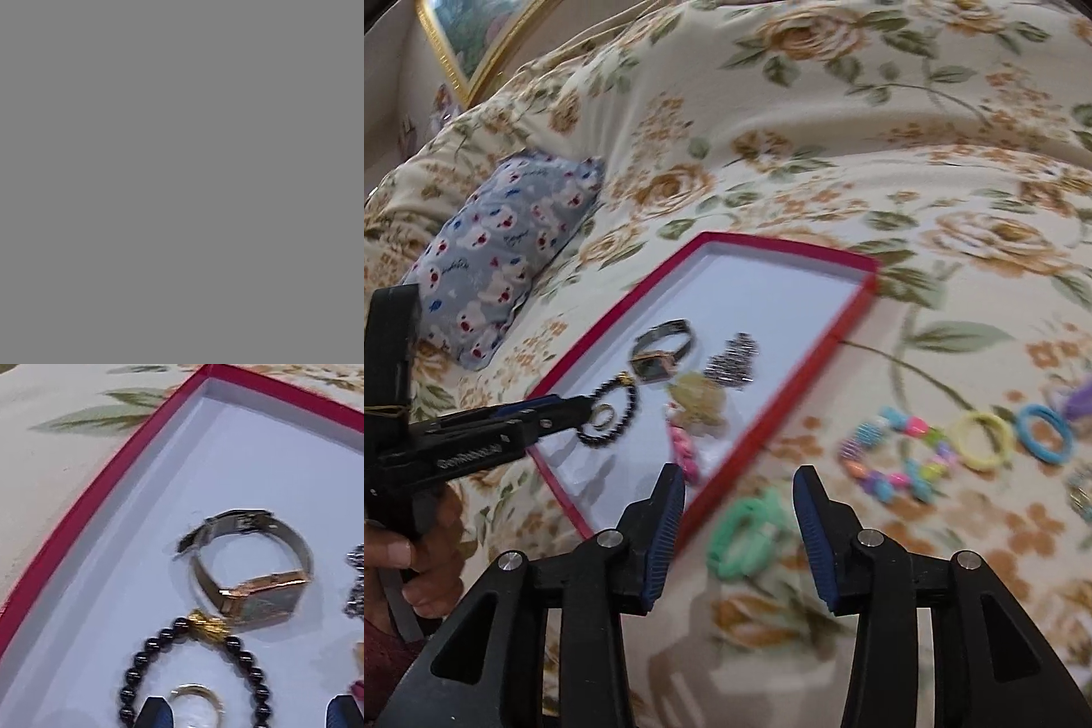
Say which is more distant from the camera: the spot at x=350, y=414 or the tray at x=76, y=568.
spot at x=350, y=414
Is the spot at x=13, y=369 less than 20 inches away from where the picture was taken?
yes
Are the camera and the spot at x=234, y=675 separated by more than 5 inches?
yes
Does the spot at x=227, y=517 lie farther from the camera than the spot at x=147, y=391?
no
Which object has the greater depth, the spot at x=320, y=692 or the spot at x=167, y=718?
spot at x=320, y=692
